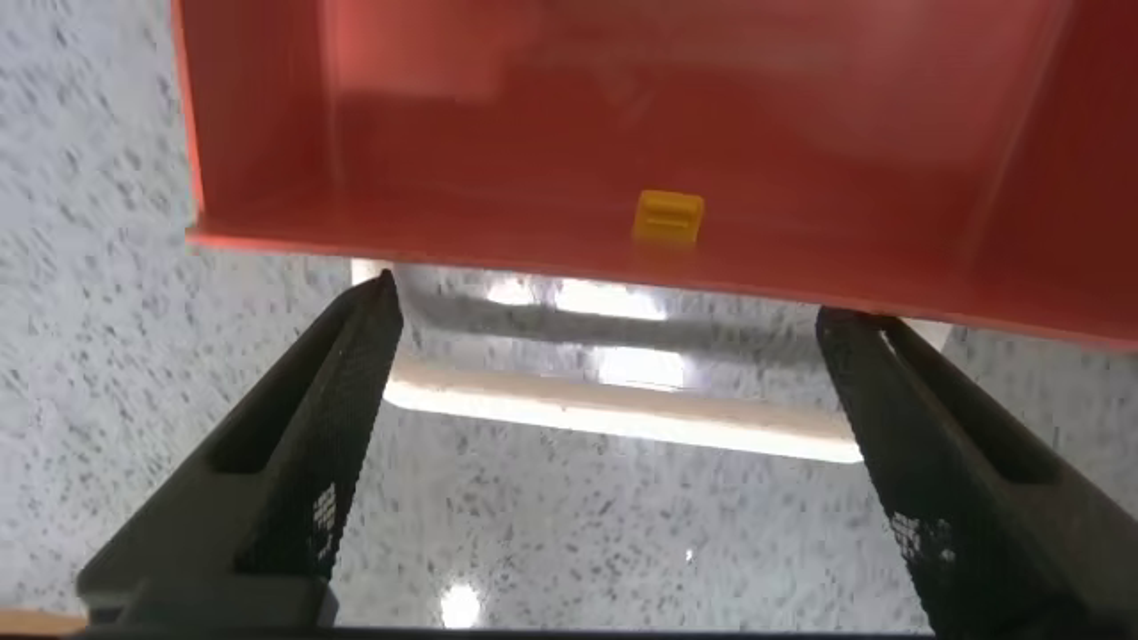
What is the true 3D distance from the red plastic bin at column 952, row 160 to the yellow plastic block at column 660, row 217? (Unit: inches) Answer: 3.1 inches
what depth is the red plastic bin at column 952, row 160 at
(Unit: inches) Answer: 5.8 inches
